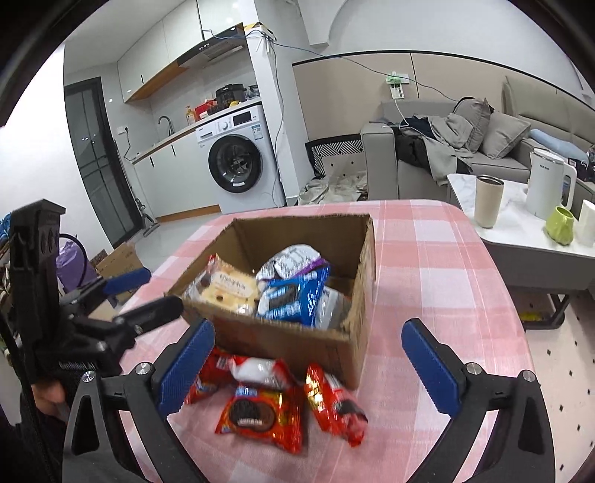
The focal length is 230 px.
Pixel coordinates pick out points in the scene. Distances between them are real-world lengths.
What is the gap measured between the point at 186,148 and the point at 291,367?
243.6 centimetres

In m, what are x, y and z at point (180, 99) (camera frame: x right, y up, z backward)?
(-1.604, 2.019, -2.023)

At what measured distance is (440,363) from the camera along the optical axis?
7.0 centimetres

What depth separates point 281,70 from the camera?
146.4 cm

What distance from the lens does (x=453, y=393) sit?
0.185 ft

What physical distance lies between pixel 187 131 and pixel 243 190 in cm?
91.8

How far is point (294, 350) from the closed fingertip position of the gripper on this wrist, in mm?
68

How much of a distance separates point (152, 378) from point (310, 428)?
0.645ft

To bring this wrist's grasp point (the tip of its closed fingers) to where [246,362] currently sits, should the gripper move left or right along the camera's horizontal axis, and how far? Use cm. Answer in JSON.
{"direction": "left", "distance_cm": 6.3}

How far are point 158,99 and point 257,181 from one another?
2221 mm

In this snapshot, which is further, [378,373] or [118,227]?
[118,227]

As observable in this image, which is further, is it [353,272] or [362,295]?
[353,272]

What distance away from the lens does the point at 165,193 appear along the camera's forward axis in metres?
2.35

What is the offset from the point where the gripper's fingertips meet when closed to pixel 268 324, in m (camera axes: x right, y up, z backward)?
(-0.032, -0.015, -0.043)

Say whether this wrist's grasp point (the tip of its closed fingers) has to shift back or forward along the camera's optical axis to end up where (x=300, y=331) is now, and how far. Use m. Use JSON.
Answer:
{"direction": "forward", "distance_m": 0.035}

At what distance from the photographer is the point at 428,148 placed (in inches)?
47.59

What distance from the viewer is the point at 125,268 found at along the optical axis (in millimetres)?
1331

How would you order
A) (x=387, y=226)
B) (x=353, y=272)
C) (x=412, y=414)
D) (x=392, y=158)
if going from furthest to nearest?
(x=392, y=158)
(x=387, y=226)
(x=353, y=272)
(x=412, y=414)

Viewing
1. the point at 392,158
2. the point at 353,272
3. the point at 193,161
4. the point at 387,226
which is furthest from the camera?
the point at 193,161

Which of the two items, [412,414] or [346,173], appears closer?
[412,414]

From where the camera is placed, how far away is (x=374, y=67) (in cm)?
150.3

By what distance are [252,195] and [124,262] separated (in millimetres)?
1302

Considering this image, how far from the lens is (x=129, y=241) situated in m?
2.36

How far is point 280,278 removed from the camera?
0.26 m

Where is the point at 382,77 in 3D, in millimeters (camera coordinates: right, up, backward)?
(698, 1689, -1550)

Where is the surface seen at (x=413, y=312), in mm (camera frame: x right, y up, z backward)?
(145, -75, -285)

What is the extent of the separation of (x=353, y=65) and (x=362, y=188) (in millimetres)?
1266
